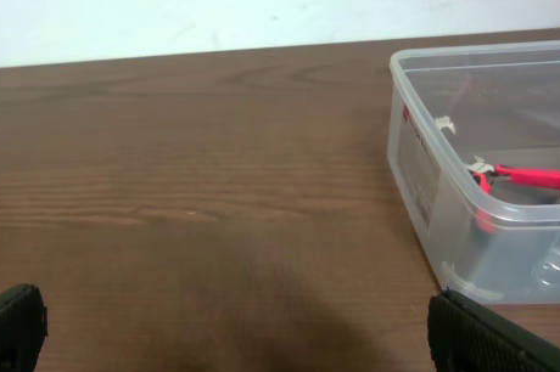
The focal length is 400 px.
Fingertips to the container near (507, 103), what's the distance? Use a full sentence.
Measured from the fingertips, the container is 348 millimeters away.

